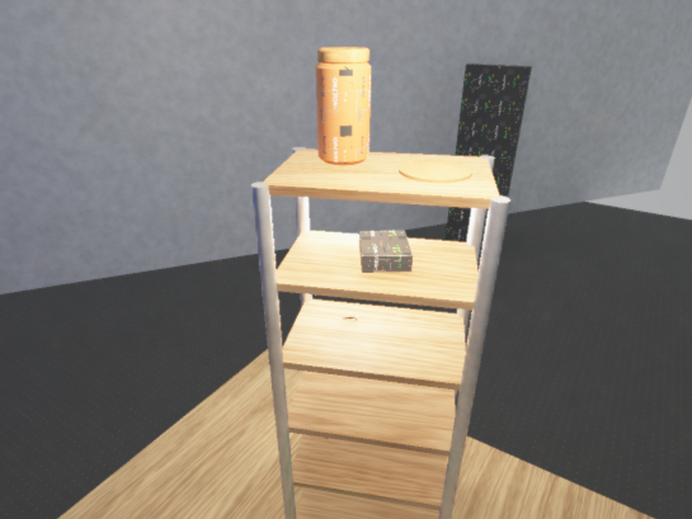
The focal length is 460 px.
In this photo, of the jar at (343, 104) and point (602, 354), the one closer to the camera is the jar at (343, 104).
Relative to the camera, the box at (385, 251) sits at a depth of 61 centimetres.
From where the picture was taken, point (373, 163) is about 61 centimetres away.
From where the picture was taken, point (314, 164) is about 60 centimetres away.
